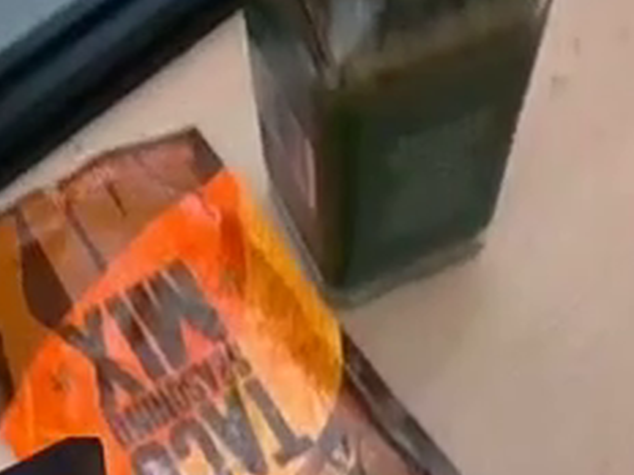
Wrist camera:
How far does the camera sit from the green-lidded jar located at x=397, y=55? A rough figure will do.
~14 centimetres.
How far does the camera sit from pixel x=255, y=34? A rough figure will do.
~16 centimetres.
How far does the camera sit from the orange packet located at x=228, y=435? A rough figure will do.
~18 centimetres.
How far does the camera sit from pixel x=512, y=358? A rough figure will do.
~20 centimetres.
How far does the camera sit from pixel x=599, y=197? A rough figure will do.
~22 centimetres.
